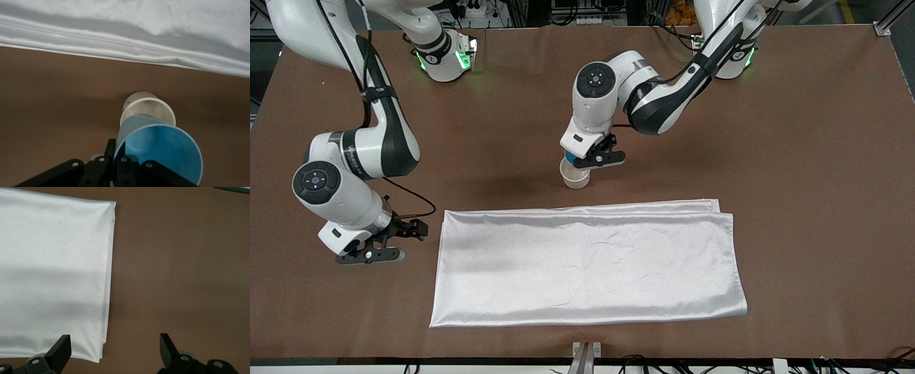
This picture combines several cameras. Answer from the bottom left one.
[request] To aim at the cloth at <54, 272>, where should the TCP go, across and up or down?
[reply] Left: 14 cm and up: 6 cm.
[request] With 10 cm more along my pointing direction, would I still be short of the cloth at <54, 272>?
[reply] Yes.
